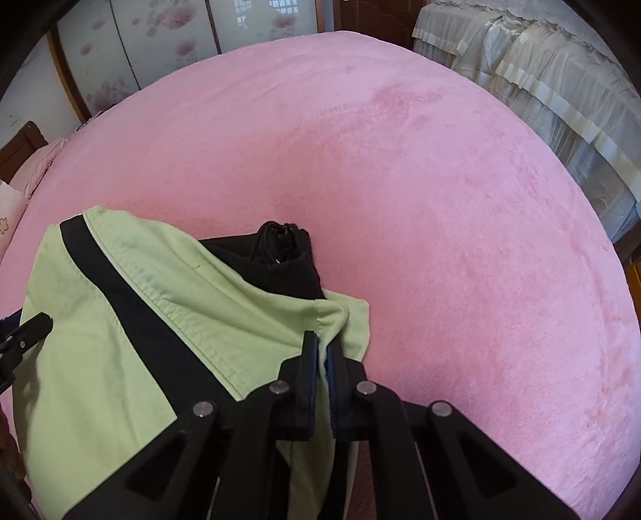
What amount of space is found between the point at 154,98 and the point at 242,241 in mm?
727

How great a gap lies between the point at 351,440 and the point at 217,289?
0.10 meters

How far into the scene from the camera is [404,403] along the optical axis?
74 millimetres

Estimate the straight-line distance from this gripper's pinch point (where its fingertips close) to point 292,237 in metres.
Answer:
0.06

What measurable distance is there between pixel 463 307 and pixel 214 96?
0.46m

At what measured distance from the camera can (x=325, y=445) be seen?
88mm

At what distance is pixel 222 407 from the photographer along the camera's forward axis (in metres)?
0.07

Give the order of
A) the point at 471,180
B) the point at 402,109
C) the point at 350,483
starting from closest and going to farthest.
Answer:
the point at 350,483 → the point at 471,180 → the point at 402,109

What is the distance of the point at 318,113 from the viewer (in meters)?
0.21

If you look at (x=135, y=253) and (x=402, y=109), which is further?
(x=402, y=109)

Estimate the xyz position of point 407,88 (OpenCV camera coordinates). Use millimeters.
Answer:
(115, -250, 241)

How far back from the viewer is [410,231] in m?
0.13

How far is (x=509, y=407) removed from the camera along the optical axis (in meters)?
0.08

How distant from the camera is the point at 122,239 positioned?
13.1 cm

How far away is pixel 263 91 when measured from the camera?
0.28 m

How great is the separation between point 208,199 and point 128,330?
11.1cm

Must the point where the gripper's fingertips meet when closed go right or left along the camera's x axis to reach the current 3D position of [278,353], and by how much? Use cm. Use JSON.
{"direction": "left", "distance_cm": 2.2}

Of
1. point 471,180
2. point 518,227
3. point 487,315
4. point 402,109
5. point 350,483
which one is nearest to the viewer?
point 350,483

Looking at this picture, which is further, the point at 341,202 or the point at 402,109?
the point at 402,109

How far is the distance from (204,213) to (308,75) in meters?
0.31

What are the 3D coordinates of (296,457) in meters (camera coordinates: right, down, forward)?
(-0.011, 0.079, 0.086)

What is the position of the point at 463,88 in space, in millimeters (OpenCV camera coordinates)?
(220, -292, 248)

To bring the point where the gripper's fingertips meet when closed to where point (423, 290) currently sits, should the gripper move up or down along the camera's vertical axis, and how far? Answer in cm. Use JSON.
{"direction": "up", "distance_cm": 2.9}

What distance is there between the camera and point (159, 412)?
101 mm

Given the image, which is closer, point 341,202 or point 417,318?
point 417,318

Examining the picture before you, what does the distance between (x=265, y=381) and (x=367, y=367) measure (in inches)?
1.85

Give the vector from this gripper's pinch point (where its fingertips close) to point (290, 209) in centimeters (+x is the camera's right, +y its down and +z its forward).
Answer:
(-2.0, -7.9, 2.3)
